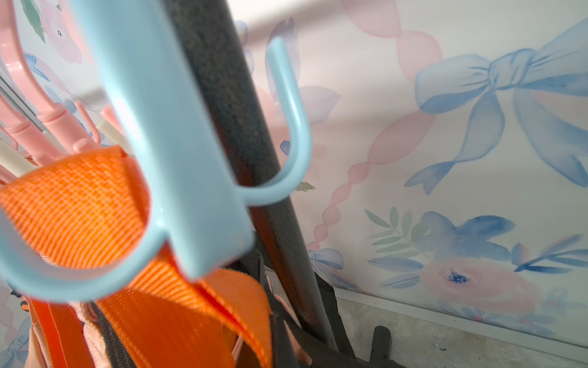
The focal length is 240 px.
distance camera the surface at x=318, y=73
Report lengths in cm.
Answer: 29.3
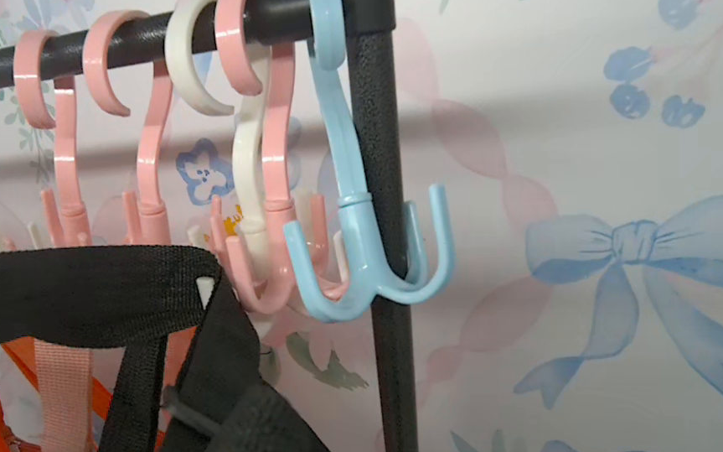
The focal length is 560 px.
distance camera the white hook @ x=254, y=184
Report lengths in cm.
Answer: 22.5
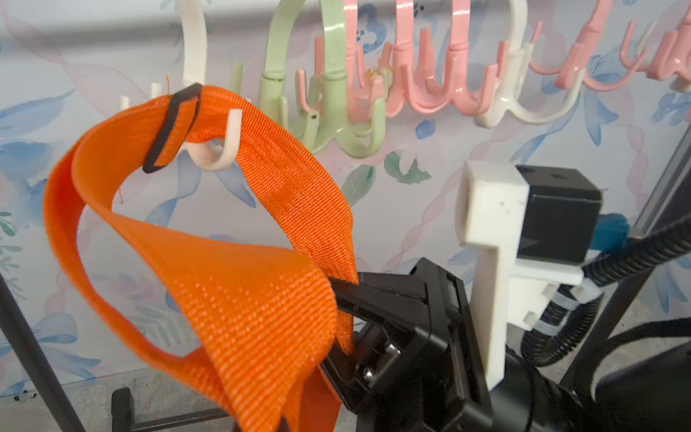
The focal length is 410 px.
distance camera the surface at x=382, y=349
Report lengths in cm.
Answer: 22.4
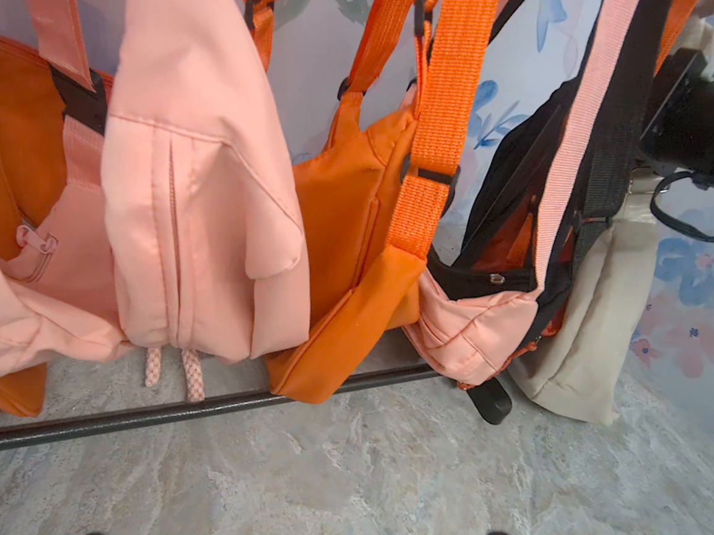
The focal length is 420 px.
distance camera the surface at x=327, y=465
Report lengths in cm.
Answer: 36.7
